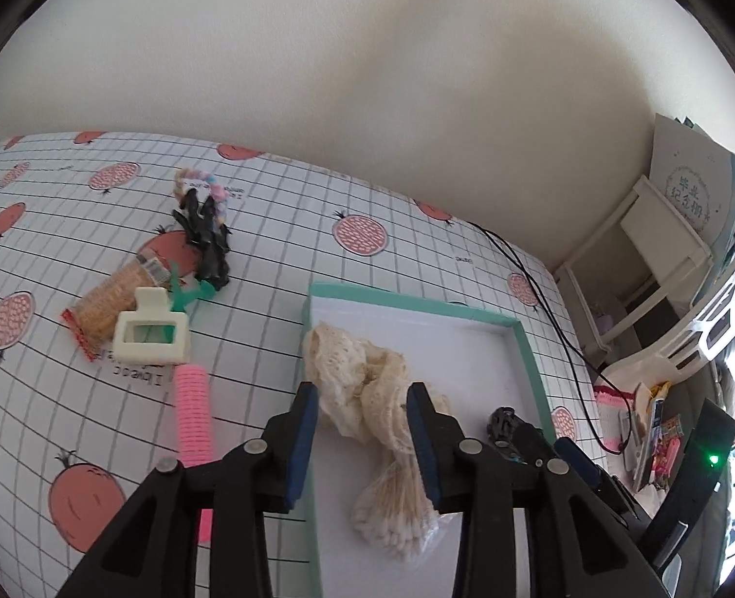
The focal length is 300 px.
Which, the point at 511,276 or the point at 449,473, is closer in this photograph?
the point at 449,473

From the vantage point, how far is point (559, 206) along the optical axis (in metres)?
0.452

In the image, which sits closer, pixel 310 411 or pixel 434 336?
pixel 310 411

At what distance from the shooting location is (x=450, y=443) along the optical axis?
0.079 m

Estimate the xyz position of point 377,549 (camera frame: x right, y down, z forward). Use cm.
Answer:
(0.8, 16.3, 14.4)

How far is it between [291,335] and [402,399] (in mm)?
103

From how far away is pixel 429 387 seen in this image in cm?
23.6

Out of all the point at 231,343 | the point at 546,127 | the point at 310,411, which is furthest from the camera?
the point at 546,127

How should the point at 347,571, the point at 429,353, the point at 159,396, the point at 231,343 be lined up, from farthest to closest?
the point at 429,353, the point at 231,343, the point at 159,396, the point at 347,571

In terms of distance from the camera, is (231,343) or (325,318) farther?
(325,318)

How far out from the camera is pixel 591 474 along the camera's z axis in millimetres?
149

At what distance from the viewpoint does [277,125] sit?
1.202 feet

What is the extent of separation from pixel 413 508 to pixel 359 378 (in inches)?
3.44

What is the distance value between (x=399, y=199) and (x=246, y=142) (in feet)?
0.809

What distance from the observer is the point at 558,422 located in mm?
277

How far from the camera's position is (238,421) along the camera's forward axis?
16.8cm

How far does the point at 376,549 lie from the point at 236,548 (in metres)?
0.156

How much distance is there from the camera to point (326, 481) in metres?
0.163

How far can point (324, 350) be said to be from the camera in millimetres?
159

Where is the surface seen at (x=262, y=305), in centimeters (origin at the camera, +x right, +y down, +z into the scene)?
(-8.3, 0.5, 22.6)

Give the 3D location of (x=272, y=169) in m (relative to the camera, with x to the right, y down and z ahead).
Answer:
(-0.118, -0.165, 0.339)

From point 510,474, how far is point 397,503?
11.3cm

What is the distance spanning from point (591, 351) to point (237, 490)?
1.850 ft
